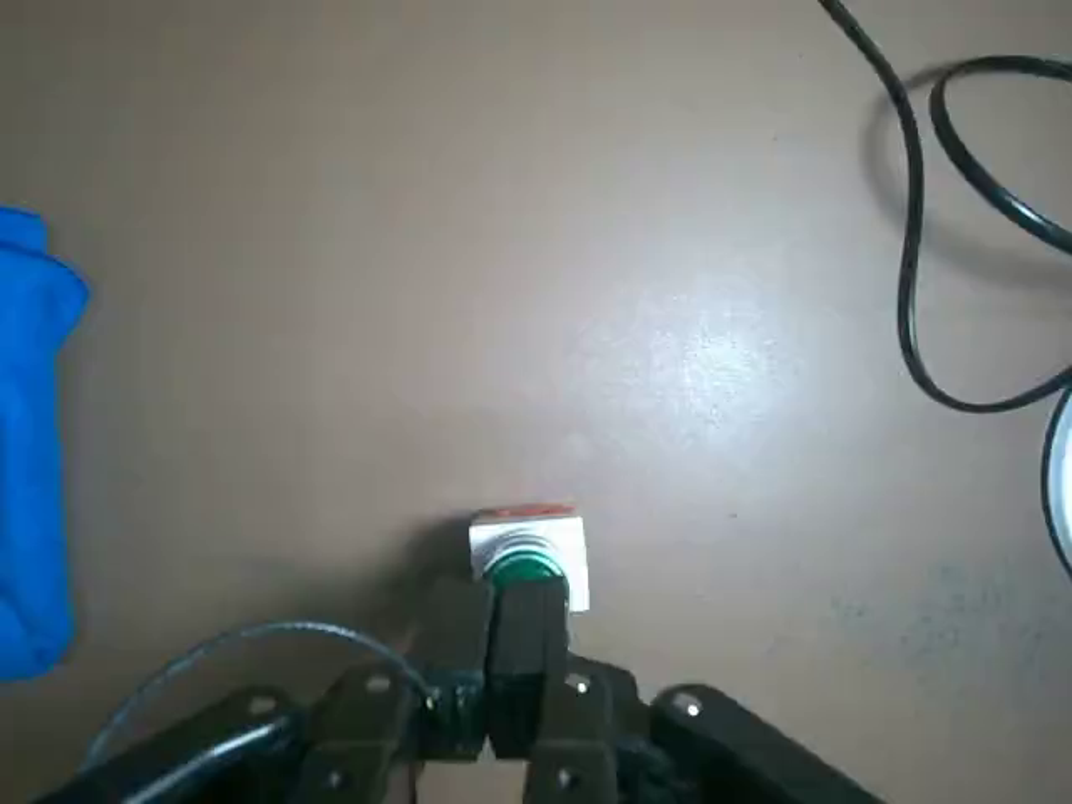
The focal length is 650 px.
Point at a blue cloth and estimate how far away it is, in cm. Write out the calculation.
Pixel: (42, 293)
Opposite edges: (44, 223), (44, 670)
Apparent size = 670 - 223 = 447 px
Actual size ≈ 17.0 cm
Depth = focal length * actual size / apparent size = 650 * 17.0 / 447 = 24.7 cm
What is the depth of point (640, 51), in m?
0.245
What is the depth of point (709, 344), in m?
0.250
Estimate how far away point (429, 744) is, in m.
0.107
